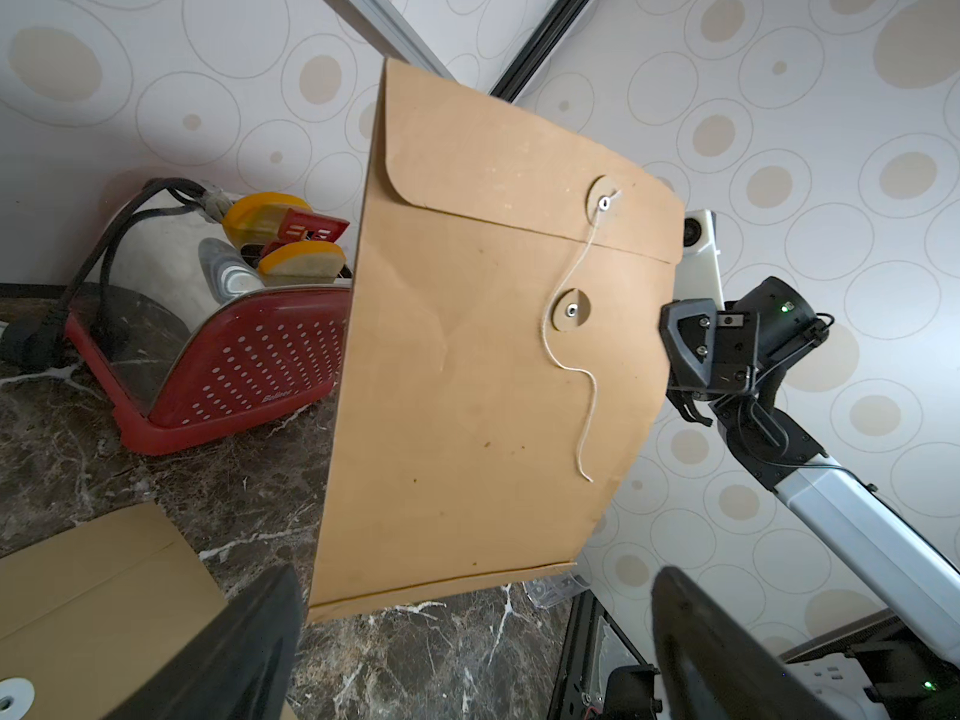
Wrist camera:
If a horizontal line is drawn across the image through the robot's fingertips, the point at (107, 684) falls below it.
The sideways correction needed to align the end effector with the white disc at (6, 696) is 0.285 metres left.
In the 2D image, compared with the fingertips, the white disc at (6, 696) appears lower.
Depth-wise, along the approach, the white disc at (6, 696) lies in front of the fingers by 0.071 metres.
